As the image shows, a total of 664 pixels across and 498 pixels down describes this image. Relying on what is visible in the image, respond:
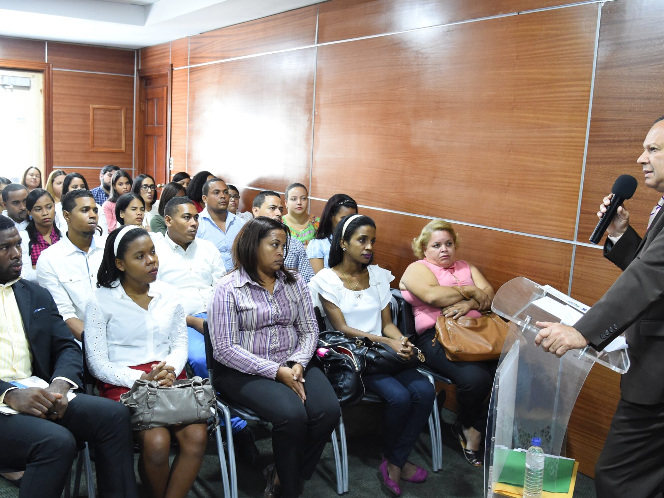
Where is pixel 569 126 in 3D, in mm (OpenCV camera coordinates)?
(1333, -688, 3586)

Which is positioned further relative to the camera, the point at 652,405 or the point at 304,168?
the point at 304,168

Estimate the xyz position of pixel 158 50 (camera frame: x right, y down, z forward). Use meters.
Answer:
(-2.45, -2.81, 8.94)

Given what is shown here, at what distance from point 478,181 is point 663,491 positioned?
2.25 meters

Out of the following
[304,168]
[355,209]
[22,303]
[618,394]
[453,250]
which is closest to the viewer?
[22,303]

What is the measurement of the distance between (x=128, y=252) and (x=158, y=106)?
672 cm

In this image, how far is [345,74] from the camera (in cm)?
535

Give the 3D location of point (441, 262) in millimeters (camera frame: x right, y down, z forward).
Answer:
(678, 82, 3939)

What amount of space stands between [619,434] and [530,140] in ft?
6.57

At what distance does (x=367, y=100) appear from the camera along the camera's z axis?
16.7 ft

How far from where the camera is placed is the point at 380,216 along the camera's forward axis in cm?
501

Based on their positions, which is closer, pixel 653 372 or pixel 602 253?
pixel 653 372

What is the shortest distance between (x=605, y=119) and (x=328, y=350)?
191cm

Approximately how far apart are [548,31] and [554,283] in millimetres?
1452

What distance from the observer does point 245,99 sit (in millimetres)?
6897

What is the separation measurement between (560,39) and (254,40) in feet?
12.8

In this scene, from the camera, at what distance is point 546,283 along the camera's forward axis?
149 inches

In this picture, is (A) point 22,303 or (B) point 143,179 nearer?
(A) point 22,303

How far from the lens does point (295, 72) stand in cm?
601

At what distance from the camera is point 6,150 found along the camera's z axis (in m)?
9.12

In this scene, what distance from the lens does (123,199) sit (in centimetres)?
478

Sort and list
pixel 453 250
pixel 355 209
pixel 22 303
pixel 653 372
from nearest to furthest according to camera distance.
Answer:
pixel 653 372 → pixel 22 303 → pixel 453 250 → pixel 355 209

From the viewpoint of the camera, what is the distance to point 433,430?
355cm
